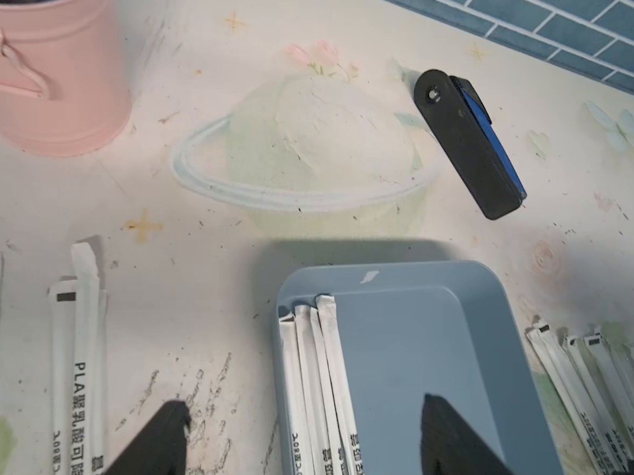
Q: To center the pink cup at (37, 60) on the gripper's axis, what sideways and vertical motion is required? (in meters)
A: You'd move 0.135 m to the left and 0.064 m up.
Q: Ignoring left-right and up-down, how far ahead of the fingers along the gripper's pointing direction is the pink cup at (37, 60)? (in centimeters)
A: It's 13.1 cm.
